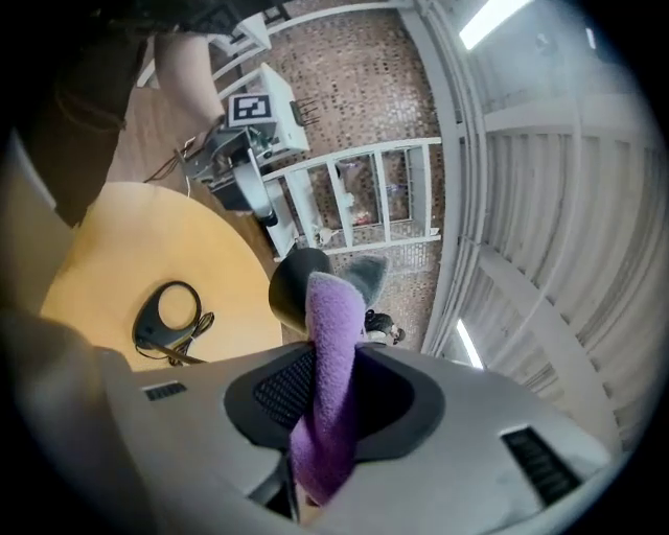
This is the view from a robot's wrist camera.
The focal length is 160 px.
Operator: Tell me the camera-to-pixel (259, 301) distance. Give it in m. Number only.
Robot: 0.65
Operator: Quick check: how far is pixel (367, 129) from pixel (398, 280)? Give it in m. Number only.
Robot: 2.30
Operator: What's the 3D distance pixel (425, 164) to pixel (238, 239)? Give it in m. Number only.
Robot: 1.54
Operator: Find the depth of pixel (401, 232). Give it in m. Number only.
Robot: 2.15
